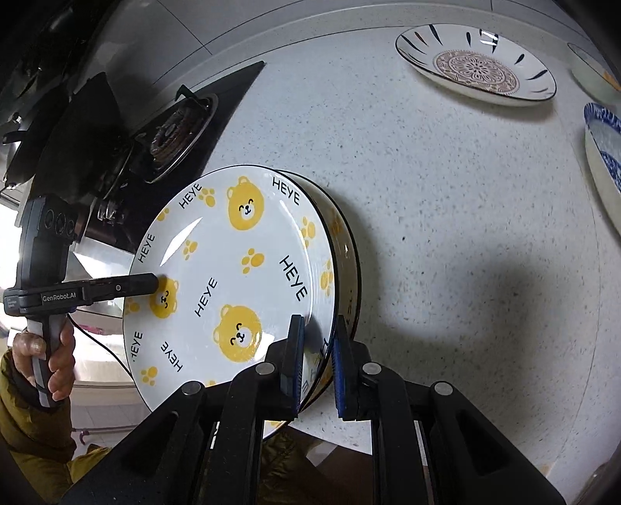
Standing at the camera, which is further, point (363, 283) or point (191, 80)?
point (191, 80)

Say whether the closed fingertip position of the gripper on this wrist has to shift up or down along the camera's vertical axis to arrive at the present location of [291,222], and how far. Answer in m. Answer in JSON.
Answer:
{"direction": "up", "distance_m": 0.062}

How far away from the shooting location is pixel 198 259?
0.633 feet

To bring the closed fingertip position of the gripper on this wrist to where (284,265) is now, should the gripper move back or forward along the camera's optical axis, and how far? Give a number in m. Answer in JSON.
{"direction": "forward", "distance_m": 0.024}

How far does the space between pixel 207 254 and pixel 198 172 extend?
0.548 feet

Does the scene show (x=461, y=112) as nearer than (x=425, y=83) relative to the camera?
Yes

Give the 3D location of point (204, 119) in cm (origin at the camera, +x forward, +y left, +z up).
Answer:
(32.4, 18.2, 24.2)

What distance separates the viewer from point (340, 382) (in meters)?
0.072

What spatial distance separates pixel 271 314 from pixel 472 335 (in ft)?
0.441

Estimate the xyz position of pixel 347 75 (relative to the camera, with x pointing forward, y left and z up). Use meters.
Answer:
(0.247, -0.049, 0.251)

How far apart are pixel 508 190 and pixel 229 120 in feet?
1.222

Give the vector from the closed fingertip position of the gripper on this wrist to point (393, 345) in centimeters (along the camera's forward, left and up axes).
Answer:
(1.3, -5.3, -1.8)

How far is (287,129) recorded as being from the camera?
245mm

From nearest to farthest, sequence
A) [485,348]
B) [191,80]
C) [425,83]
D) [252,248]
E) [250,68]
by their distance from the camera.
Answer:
[485,348]
[252,248]
[425,83]
[250,68]
[191,80]

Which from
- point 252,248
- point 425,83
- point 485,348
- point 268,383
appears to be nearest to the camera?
point 268,383

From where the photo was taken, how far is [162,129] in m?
0.356

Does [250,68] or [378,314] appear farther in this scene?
[250,68]

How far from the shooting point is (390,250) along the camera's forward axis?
0.162m

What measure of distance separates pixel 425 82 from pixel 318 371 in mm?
310

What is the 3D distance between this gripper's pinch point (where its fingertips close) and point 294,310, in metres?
0.018

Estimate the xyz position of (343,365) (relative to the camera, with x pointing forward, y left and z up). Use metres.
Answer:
(0.079, -0.011, -0.037)

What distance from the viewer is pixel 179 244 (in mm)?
201

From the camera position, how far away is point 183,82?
0.444 metres

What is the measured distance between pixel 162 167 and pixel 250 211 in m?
0.295

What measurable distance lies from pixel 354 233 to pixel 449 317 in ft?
0.301

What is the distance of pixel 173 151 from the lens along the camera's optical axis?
0.325m

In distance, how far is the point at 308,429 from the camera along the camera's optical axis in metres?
0.144
